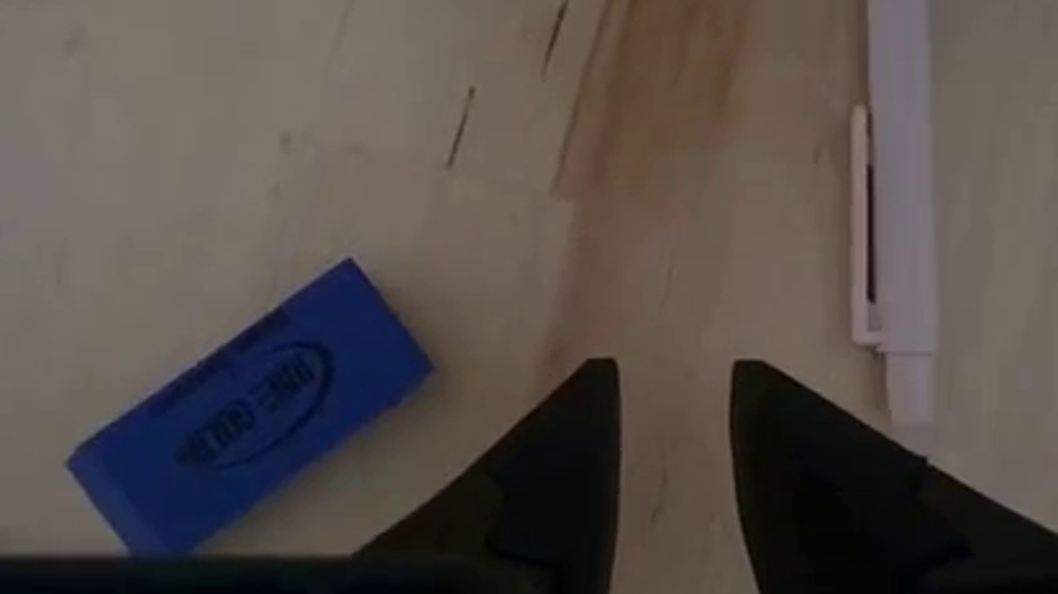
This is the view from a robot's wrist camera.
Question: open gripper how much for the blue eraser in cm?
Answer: 2.0 cm.

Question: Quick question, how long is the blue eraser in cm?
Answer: 4.9 cm.

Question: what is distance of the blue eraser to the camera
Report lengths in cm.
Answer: 11.9 cm.

